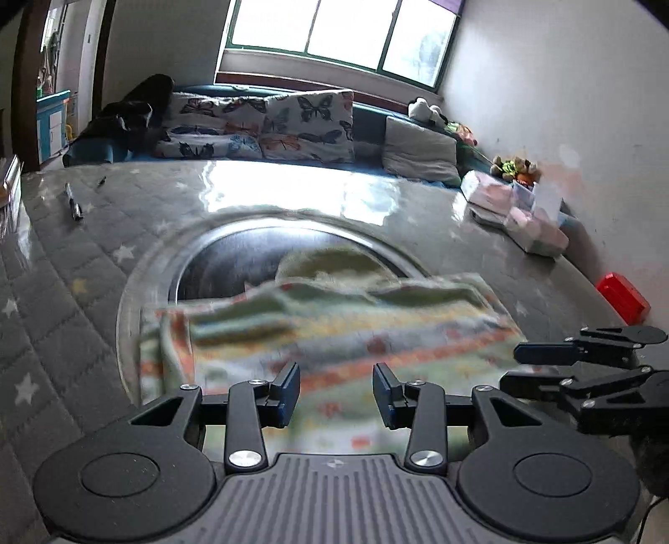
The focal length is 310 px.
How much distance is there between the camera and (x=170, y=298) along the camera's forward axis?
225 mm

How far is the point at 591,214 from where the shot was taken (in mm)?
1387

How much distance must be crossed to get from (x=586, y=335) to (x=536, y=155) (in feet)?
7.184

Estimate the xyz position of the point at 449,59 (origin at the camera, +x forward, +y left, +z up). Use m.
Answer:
(2.342, -1.147, 2.377)

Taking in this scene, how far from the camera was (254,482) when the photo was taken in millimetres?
51

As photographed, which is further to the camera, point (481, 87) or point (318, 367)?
point (481, 87)

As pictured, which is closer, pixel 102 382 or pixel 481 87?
pixel 102 382

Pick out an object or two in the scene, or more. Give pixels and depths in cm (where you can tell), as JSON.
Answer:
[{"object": "table", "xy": [62, 293]}, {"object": "red box", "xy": [623, 297]}, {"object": "folded striped garment", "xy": [334, 334], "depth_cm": 20.7}, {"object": "pen", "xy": [74, 203]}]

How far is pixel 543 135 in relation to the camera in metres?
1.624

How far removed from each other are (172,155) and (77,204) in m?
1.336

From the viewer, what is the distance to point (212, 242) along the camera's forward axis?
0.978 ft

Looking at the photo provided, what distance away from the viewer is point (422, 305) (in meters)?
0.269

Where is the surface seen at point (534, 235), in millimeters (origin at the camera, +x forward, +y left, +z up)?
(485, -364, 107)

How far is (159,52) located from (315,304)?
211.4cm

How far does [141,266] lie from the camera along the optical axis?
243mm

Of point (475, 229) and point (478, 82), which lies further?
point (478, 82)

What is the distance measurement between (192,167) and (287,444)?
1.540 ft

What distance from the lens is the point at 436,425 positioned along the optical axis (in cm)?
7.7
